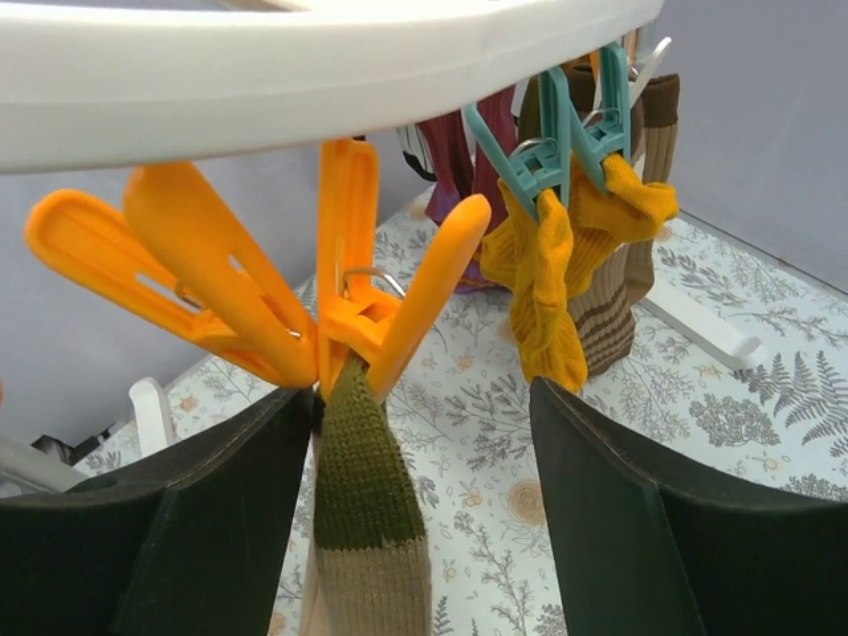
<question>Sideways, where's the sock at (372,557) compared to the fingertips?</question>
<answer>left: 0.9 cm</answer>
